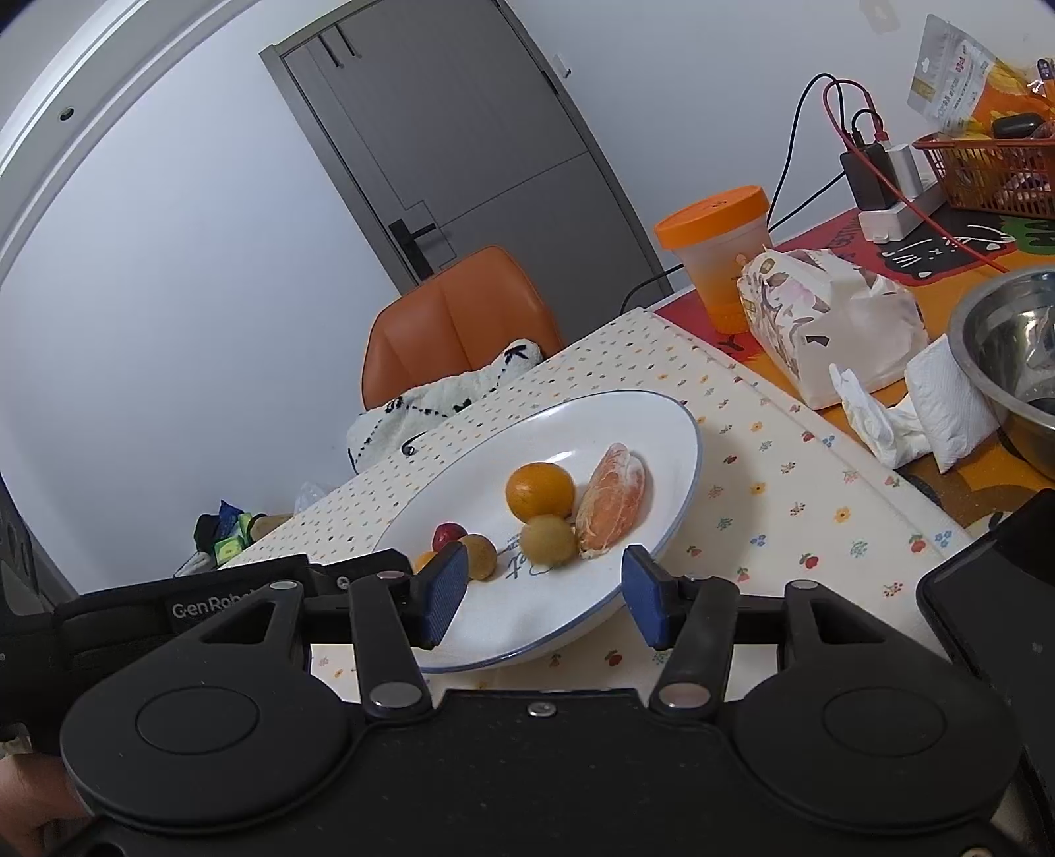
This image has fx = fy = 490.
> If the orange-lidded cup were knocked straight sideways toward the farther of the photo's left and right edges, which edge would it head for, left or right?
left
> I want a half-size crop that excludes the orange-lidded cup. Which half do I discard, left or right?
right
